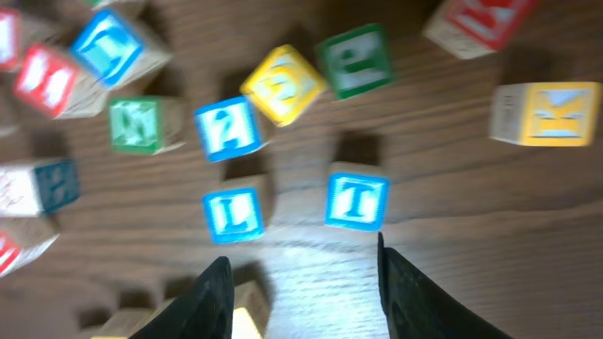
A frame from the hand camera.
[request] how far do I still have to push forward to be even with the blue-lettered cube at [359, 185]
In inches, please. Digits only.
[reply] 2.8
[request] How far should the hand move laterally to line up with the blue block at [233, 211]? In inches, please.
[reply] left by 1.5
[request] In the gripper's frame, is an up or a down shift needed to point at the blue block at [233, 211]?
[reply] down
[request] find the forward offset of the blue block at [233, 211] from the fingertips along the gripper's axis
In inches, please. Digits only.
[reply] 3.0
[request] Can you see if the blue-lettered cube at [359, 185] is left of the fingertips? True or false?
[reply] False.
